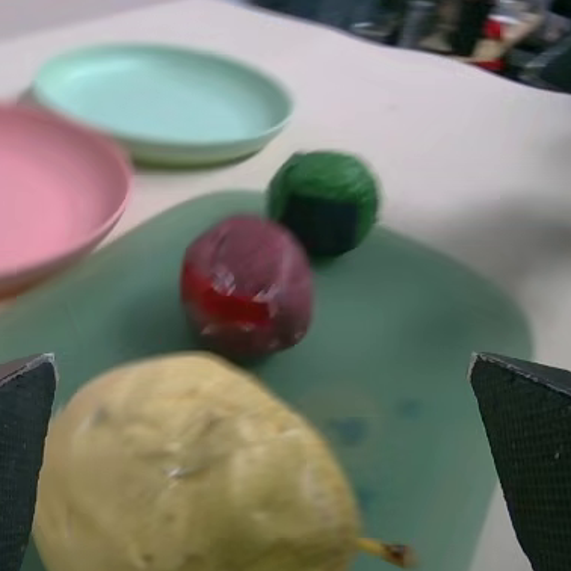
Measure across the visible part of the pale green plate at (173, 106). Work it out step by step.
Real span: about 18.5 cm
Opposite edges: (33, 83), (285, 125)
Span in pixels = sqrt((285 - 33)^2 + (125 - 83)^2) = 255 px
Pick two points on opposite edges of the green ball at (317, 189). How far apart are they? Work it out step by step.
Real span: about 5.6 cm
Opposite edges: (286, 161), (366, 235)
Span in pixels = sqrt((366 - 286)^2 + (235 - 161)^2) = 109 px
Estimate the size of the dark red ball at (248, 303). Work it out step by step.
Real span: about 5.7 cm
Opposite edges: (234, 216), (257, 355)
Span in pixels = sqrt((257 - 234)^2 + (355 - 216)^2) = 141 px
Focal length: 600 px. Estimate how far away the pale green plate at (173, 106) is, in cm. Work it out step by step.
Distance from the camera = focal length * real span / span in pixels = 600 * 18.5 / 255 = 43.5 cm
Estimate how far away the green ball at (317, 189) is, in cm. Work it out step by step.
Distance from the camera = focal length * real span / span in pixels = 600 * 5.6 / 109 = 30.8 cm
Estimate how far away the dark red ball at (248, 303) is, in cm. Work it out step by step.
Distance from the camera = focal length * real span / span in pixels = 600 * 5.7 / 141 = 24.3 cm
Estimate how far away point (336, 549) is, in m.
0.138
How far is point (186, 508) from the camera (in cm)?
12.9
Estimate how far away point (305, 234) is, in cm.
30.6
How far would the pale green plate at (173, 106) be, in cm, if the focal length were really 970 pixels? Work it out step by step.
Distance from the camera = focal length * real span / span in pixels = 970 * 18.5 / 255 = 70.4 cm
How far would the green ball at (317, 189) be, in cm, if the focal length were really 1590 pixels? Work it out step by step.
Distance from the camera = focal length * real span / span in pixels = 1590 * 5.6 / 109 = 81.7 cm
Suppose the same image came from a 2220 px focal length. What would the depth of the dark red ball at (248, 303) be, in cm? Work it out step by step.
Distance from the camera = focal length * real span / span in pixels = 2220 * 5.7 / 141 = 89.7 cm
